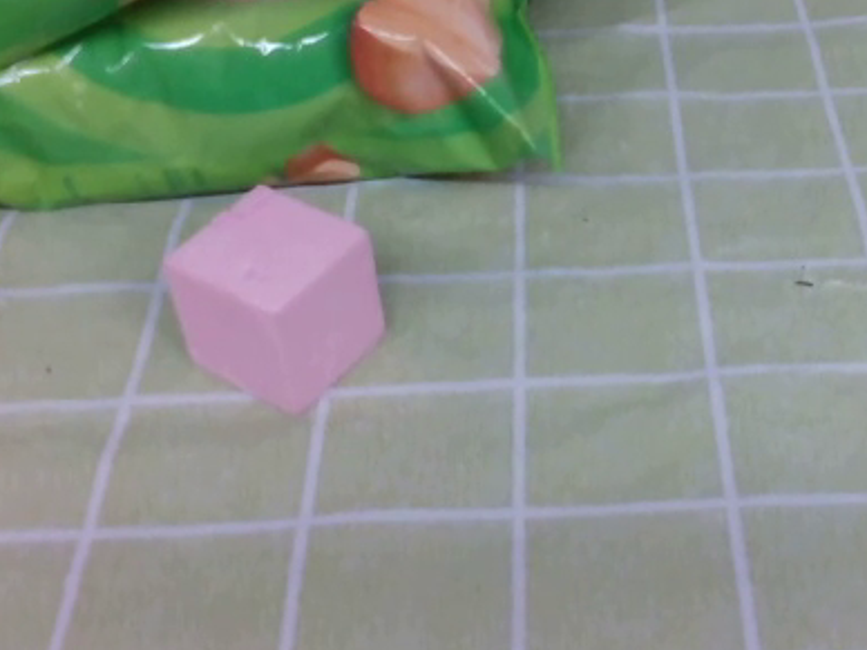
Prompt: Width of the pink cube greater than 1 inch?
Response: yes

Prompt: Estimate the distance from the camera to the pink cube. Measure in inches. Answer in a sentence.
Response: The depth of the pink cube is 12.1 inches.

